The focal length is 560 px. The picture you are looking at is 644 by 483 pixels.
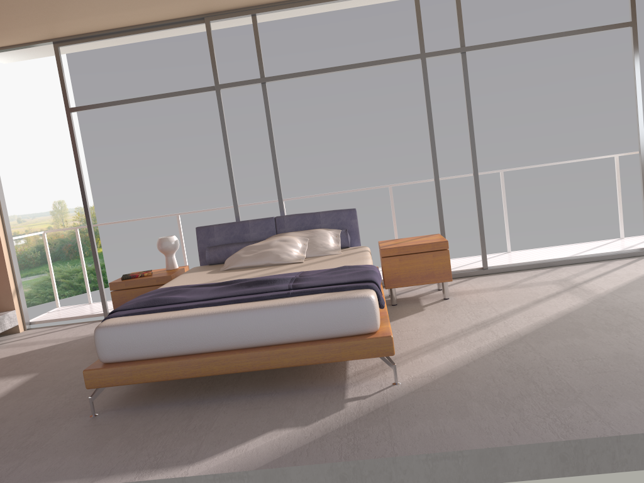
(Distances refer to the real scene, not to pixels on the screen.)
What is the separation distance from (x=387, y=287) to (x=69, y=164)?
2177 centimetres

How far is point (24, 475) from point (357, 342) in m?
1.91

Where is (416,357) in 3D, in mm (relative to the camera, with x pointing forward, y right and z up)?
(3822, 649, -795)

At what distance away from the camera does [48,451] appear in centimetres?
313

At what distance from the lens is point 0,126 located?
21610 mm

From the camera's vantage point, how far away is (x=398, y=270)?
5206 millimetres

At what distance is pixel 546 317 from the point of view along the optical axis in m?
4.32

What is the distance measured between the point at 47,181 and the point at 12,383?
67.7 ft

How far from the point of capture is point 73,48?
6.53m

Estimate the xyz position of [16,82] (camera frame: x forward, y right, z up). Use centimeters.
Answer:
(2204, -1209, 630)

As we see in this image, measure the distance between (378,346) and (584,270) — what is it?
10.8 feet

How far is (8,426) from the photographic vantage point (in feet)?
11.7

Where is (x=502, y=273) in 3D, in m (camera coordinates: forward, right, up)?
(6.03, 1.95, -0.35)

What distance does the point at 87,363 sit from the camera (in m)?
4.77

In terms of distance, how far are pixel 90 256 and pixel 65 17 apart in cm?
2029

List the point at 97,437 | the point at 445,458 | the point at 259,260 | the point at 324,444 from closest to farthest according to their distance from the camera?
the point at 445,458
the point at 324,444
the point at 97,437
the point at 259,260

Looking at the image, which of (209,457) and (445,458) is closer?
(445,458)

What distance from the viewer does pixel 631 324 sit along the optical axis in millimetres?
3898

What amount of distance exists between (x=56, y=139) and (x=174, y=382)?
2220cm

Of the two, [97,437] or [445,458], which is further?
[97,437]

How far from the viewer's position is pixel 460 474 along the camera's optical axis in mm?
2554

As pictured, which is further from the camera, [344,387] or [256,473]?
[344,387]

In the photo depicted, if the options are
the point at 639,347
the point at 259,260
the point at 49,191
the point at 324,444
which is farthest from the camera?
the point at 49,191
